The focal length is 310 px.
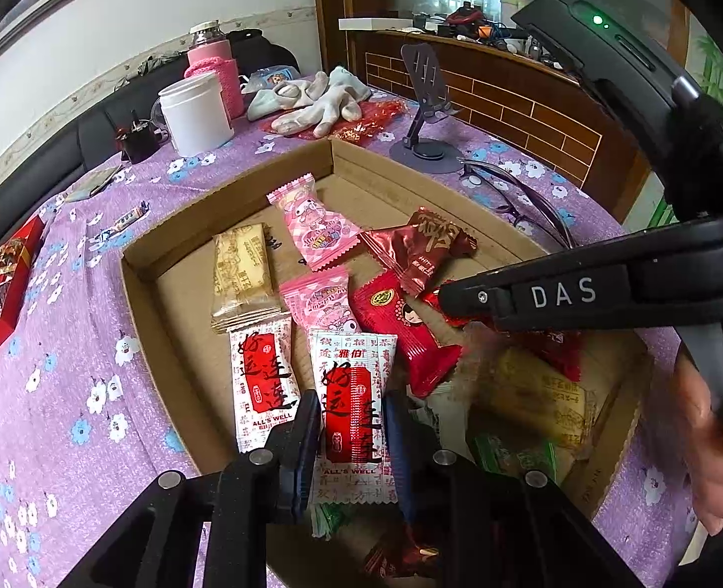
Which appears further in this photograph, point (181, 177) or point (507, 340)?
point (181, 177)

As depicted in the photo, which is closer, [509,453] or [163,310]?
[509,453]

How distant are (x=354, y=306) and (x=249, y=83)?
119.3cm

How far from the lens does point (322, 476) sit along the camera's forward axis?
0.311 feet

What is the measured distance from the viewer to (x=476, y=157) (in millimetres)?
299

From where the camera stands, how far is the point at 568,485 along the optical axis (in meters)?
0.105

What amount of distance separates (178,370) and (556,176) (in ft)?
1.210

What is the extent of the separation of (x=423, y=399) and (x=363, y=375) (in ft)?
0.126

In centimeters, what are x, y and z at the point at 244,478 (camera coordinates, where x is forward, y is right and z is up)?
(6.3, -3.0, -4.7)

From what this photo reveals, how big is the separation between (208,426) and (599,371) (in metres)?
0.236

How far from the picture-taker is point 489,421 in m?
0.124

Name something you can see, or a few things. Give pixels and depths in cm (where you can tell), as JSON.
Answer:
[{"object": "white plastic tub", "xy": [196, 115], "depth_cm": 29.2}, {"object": "matching white-and-red packet", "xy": [263, 379], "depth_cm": 14.2}, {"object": "pale yellow biscuit pack", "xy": [243, 269], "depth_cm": 18.7}, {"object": "shallow brown cardboard tray", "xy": [176, 294], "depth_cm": 19.3}, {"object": "white-and-red printed snack packet", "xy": [353, 374], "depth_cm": 11.5}, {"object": "purple flower-print counter", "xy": [56, 423]}]

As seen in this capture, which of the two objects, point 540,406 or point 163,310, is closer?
point 540,406

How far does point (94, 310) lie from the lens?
182mm

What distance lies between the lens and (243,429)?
131 mm

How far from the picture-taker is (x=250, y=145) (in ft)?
1.092

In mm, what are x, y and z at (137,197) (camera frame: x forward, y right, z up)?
(285, -270, 124)

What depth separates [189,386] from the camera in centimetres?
14.7
